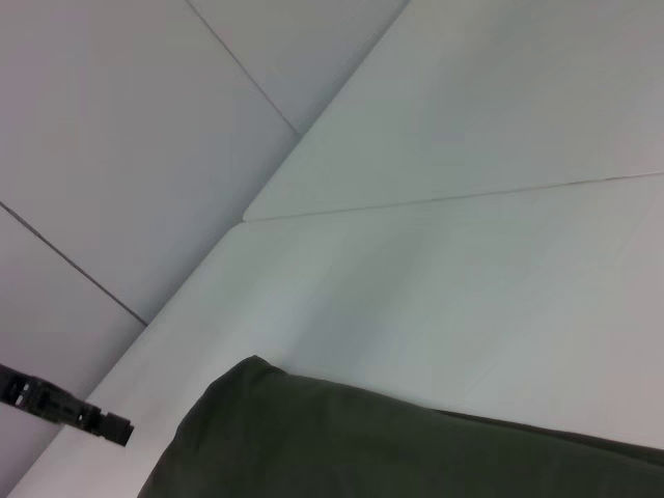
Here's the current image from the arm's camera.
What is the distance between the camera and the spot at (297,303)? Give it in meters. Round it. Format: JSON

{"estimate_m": 0.65}

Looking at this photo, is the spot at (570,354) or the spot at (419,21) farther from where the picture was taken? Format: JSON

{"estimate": "spot at (419,21)"}

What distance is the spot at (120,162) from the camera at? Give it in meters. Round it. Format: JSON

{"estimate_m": 0.87}

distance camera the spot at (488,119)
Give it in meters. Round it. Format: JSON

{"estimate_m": 0.66}

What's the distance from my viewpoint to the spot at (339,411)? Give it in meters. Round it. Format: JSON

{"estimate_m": 0.46}

